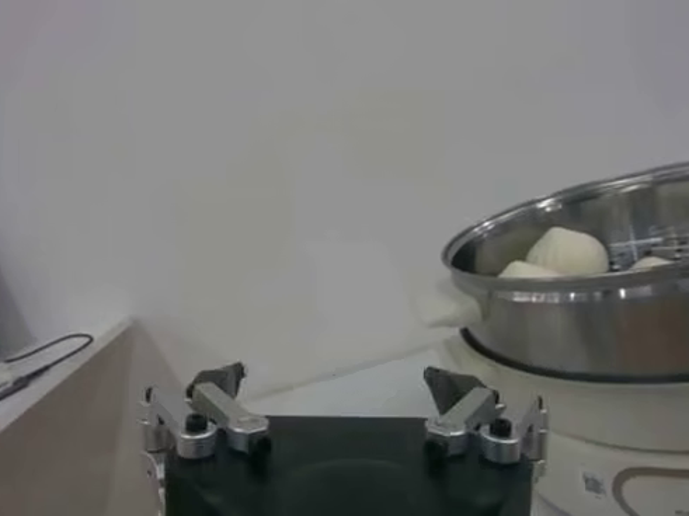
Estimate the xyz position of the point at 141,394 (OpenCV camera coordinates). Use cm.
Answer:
(-35.9, 24.1, 78.9)

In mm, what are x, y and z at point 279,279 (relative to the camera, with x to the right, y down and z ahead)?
(-106, 35, 745)

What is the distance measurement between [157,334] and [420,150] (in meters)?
0.524

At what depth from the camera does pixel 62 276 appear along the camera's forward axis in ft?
2.471

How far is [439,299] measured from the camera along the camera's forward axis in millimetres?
404

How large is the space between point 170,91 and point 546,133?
0.568 metres

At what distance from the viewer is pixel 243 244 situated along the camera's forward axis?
736mm

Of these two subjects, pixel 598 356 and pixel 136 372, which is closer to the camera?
pixel 598 356

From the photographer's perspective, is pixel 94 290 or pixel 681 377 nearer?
pixel 681 377

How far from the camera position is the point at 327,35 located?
2.224ft

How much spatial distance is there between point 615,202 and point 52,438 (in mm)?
956

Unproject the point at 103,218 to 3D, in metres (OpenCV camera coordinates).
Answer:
(-0.397, -0.066, 0.734)

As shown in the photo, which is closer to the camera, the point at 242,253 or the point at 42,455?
the point at 242,253

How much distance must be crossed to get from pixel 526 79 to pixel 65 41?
0.700 metres

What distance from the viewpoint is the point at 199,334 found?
2.510 ft

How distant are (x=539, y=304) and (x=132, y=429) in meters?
0.754

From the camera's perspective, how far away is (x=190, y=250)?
0.740 meters

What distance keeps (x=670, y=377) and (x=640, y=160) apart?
496mm

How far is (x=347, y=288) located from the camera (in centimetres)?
74.4

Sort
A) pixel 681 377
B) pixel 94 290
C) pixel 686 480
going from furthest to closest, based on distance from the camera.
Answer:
1. pixel 94 290
2. pixel 686 480
3. pixel 681 377

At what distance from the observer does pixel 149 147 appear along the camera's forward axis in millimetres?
713

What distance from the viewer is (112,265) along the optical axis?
74.8cm

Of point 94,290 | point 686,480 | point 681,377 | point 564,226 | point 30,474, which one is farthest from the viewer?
point 30,474
